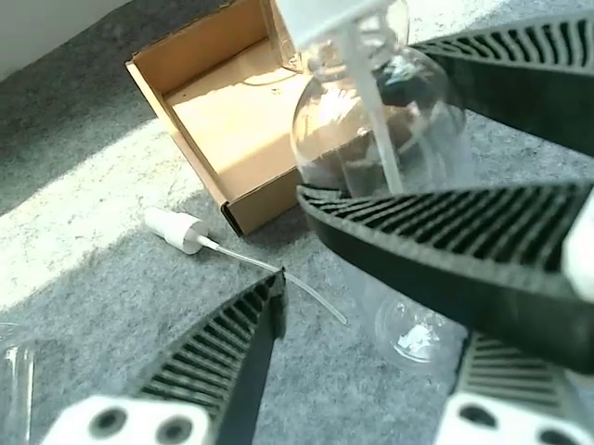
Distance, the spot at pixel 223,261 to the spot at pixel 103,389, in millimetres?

97mm

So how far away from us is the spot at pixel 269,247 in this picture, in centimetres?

26.1cm

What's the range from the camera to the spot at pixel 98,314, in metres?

0.258m

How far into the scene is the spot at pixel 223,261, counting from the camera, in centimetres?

26.1cm

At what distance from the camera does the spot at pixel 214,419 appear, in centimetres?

7.9cm

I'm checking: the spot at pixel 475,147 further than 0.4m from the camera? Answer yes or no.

no

